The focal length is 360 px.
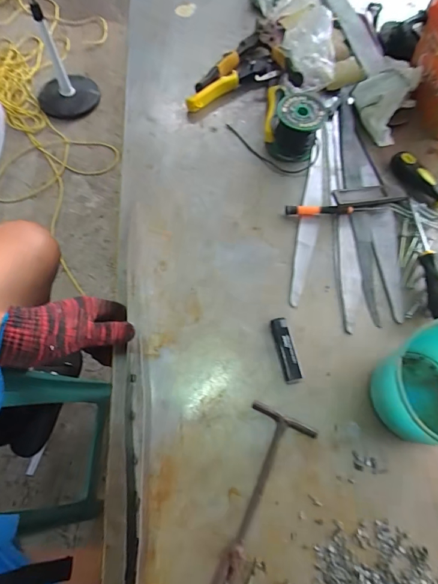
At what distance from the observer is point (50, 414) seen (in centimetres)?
84.7

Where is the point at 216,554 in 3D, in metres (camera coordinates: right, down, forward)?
(-0.002, 0.269, 0.370)

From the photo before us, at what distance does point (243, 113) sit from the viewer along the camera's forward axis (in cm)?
61.2

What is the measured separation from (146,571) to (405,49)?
87.8 cm

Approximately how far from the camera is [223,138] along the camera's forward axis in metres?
0.583

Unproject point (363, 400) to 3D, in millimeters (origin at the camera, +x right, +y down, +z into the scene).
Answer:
(172, 129, 429)

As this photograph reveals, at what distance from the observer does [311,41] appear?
0.565 meters

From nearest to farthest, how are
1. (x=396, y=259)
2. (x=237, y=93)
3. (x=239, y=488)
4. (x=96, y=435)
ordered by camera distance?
(x=239, y=488)
(x=396, y=259)
(x=237, y=93)
(x=96, y=435)

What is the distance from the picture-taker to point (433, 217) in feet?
1.725

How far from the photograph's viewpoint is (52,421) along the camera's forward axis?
86.6 cm

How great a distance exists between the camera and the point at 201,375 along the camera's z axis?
17.28 inches

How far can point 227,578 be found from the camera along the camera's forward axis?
1.147ft

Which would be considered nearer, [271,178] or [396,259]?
[396,259]

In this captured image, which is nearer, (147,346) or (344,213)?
(147,346)

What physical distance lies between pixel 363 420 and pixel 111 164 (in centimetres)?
139.8

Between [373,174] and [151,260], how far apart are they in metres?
0.356

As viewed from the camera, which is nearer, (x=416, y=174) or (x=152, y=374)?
(x=152, y=374)

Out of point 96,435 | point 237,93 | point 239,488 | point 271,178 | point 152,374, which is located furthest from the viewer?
point 96,435

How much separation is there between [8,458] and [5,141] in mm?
1250

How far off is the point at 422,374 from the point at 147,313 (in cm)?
35.2

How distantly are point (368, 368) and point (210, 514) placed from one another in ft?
0.809

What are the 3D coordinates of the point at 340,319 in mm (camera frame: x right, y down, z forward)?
(159, 36, 471)

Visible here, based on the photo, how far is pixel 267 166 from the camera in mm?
565
